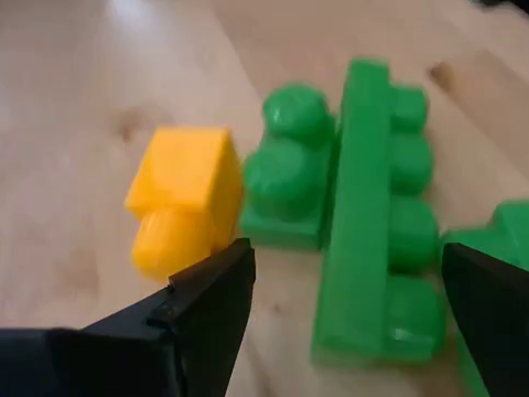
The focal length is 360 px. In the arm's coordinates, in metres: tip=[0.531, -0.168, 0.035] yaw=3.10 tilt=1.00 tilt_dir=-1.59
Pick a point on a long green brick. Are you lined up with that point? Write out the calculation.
Long green brick: pixel (374, 221)
Spot straight below the gripper: (352, 264)
Gap right in the image ≈ 0.007 m
Gap up in the image ≈ 0.014 m
Image right, in the arm's axes = (cos(yaw), sin(yaw)) = (cos(3.10), sin(3.10)) = (-0.999, 0.042)
Image up, in the arm's axes = (-sin(yaw), cos(yaw)) = (-0.042, -0.999)
Move = gap right × image right + gap up × image up = 0.007 × (-0.999, 0.042) + 0.014 × (-0.042, -0.999) = (-0.008, -0.014) m
New position = tip + move = (0.531, -0.168) + (-0.008, -0.014) = (0.523, -0.182) m
Length of the move = √((-0.008)² + (-0.014)²) = 0.016 m
Lined up (within 0.02 m)? 0.016 < 0.02, so yes
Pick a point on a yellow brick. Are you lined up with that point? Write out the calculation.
Yellow brick: pixel (180, 193)
Spot straight below the gripper: (352, 264)
Gap right in the image ≈ -0.058 m
Gap up in the image ≈ 0.027 m
Image right, in the arm's axes = (cos(yaw), sin(yaw)) = (cos(3.10), sin(3.10)) = (-0.999, 0.042)
Image up, in the arm's axes = (-sin(yaw), cos(yaw)) = (-0.042, -0.999)
Move = gap right × image right + gap up × image up = -0.058 × (-0.999, 0.042) + 0.027 × (-0.042, -0.999) = (0.057, -0.029) m
New position = tip + move = (0.531, -0.168) + (0.057, -0.029) = (0.588, -0.197) m
Length of the move = √(0.057² + (-0.029)²) = 0.064 m
Lined up (within 0.02 m)? 0.064 ≥ 0.02, so no
